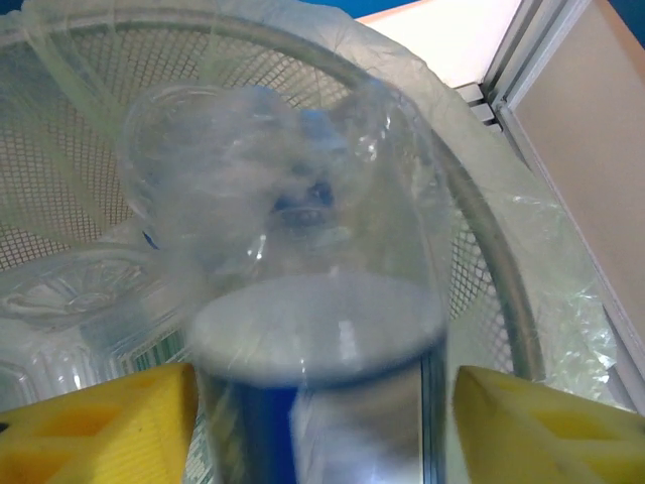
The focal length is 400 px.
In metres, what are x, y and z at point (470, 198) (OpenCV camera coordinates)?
(0.047, -0.014, 0.124)

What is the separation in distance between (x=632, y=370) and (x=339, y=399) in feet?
1.354

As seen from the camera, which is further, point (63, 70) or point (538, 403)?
point (63, 70)

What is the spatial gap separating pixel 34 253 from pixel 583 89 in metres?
0.459

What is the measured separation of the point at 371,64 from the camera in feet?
0.433

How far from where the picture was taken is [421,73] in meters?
0.130

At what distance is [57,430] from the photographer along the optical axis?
68mm

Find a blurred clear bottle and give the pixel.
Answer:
(303, 301)

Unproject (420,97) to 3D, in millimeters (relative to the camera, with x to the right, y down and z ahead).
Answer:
(32, -47, 128)

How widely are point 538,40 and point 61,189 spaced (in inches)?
16.69

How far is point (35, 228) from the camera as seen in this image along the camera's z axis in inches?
7.79

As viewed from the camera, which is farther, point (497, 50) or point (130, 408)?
point (497, 50)

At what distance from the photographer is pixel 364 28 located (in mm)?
135

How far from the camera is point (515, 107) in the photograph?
0.459 m

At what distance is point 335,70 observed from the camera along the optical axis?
0.139 m

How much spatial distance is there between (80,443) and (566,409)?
0.082 meters

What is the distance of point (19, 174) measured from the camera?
0.578 feet
